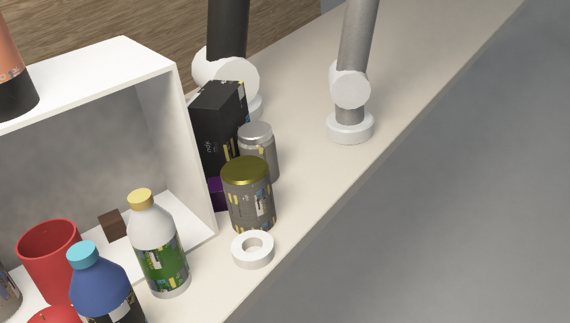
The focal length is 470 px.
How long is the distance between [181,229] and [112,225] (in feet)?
0.352

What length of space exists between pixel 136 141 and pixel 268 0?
114.5 centimetres

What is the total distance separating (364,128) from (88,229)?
1.727 feet

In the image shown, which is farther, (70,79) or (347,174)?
(347,174)

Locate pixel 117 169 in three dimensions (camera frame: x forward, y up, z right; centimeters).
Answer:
(77.2, -1.4, -27.6)

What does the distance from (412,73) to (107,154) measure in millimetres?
744

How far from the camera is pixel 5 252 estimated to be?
2.317 ft

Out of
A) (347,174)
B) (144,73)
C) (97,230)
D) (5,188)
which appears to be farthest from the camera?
(347,174)

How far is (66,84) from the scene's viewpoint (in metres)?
0.562

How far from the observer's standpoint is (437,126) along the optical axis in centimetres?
221.6

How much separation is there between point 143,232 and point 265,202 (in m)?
0.193

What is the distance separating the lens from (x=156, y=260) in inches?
23.98

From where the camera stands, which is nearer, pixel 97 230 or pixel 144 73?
pixel 144 73

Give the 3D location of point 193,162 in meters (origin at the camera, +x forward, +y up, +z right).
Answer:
(0.674, -0.001, -0.132)

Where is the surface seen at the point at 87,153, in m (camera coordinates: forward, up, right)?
(0.728, 0.012, -0.307)

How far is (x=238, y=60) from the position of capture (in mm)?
945

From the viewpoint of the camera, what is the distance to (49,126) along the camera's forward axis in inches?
26.56

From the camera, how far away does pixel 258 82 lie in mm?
992

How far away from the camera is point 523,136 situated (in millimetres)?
2079

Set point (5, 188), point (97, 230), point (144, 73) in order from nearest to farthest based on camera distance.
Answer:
1. point (144, 73)
2. point (5, 188)
3. point (97, 230)

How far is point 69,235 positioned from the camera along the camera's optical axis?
67.8 cm

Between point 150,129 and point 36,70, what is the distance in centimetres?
20.2

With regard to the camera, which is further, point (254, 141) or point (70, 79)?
point (254, 141)
